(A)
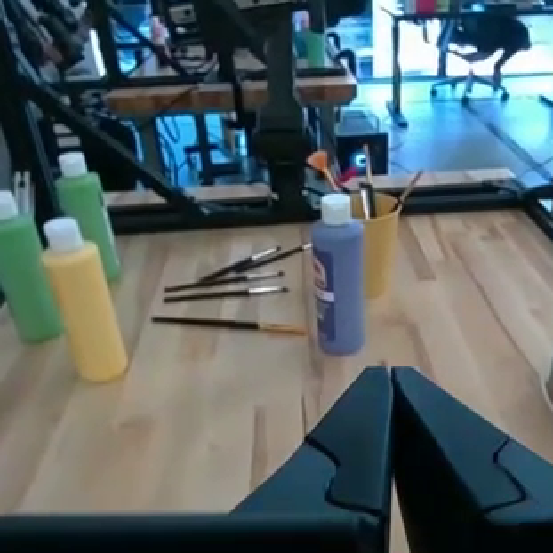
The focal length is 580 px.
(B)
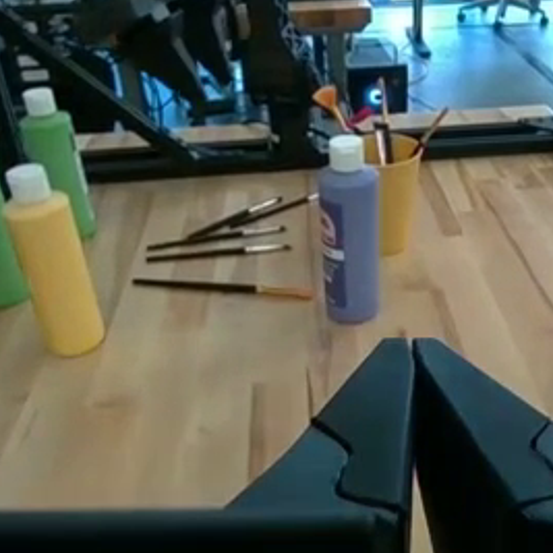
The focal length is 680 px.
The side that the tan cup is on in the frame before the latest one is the right.
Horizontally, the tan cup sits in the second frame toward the right.
